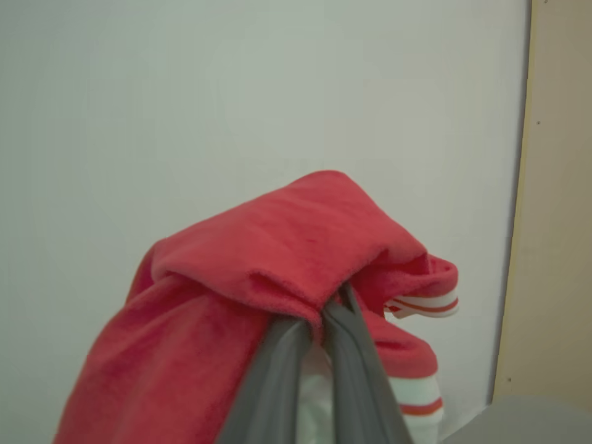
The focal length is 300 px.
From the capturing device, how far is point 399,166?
601 mm

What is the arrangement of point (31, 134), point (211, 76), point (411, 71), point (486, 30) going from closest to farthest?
1. point (31, 134)
2. point (211, 76)
3. point (411, 71)
4. point (486, 30)

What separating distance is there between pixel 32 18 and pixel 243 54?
0.776 feet

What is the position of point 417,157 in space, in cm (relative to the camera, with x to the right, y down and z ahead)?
(25.5, -13.6, 62.1)

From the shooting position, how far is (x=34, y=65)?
1.133 ft

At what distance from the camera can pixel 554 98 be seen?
737mm

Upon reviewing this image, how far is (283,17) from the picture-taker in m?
0.47

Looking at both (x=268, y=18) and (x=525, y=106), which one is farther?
(x=525, y=106)

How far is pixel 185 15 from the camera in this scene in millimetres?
414

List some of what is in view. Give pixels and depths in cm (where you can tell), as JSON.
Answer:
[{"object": "white wall", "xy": [113, 123], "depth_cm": 38.4}, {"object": "bright red soft fabric garment", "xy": [275, 258]}]

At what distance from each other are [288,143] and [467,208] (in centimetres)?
50.0

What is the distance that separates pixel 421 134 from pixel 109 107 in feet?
1.77

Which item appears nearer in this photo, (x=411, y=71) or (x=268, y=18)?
(x=268, y=18)

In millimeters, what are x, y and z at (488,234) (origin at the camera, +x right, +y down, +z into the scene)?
(525, 31, 773)

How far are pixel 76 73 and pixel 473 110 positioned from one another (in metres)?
0.75

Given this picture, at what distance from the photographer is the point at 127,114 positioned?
0.39 metres

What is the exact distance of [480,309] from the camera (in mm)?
778

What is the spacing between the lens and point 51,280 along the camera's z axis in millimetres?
361
